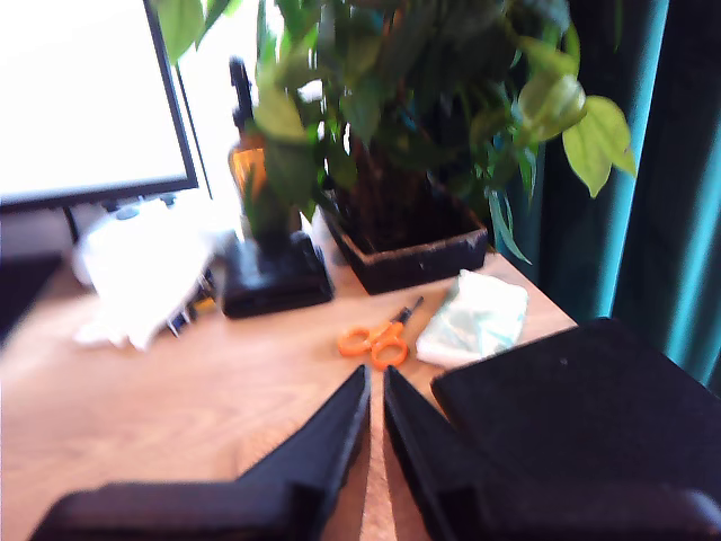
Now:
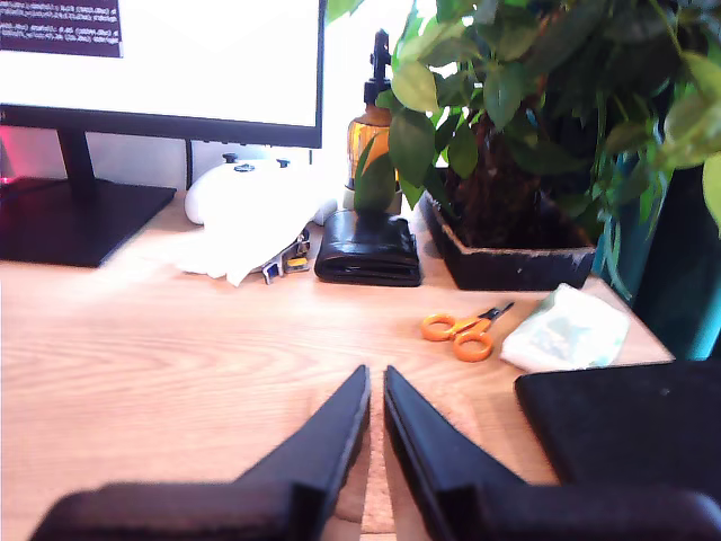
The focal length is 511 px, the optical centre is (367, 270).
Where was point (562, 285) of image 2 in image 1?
[462, 271]
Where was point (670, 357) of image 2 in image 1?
[571, 323]
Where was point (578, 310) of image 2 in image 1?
[478, 295]
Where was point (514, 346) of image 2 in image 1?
[426, 346]
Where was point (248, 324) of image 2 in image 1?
[161, 386]
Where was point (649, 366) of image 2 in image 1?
[550, 339]
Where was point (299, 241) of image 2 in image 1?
[200, 283]
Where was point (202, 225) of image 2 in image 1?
[96, 286]
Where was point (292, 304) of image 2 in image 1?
[205, 353]
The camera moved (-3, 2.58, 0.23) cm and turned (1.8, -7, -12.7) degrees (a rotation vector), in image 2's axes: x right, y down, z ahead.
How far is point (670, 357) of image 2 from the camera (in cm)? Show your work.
Same point in image 1: (571, 323)
Lens distortion: small
With the camera's turn undone = (571, 323) rotated by (-1.8, 7, 12.7) degrees = (628, 396)
Disparity in x = 628 - 670 = -42 px
Pixels from centre = 628 - 367 = 261 px
Depth = (focal length * move right - pixels from centre * move ahead) / disparity = (511 * (-3) - 261 * 0.23) / (-42) = (-1533 - 60.03) / (-42) = -1593.03 / (-42) = 37.9 cm
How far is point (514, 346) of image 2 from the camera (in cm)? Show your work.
Same point in image 1: (426, 346)
Lens distortion: small
With the camera's turn undone = (426, 346) rotated by (-1.8, 7, 12.7) degrees = (470, 382)
Disparity in x = 470 - 514 = -44 px
Pixels from centre = 470 - 367 = 103 px
Depth = (focal length * move right - pixels from centre * move ahead) / disparity = (511 * (-3) - 103 * 0.23) / (-44) = (-1533 - 23.69) / (-44) = -1556.69 / (-44) = 35.4 cm
